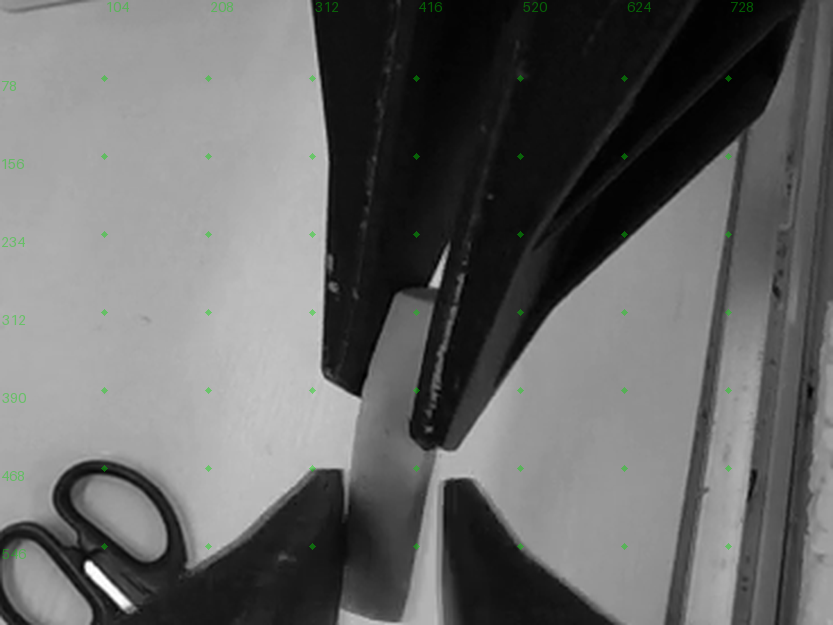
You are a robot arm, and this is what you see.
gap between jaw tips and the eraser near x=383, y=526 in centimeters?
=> 0.9 centimetres
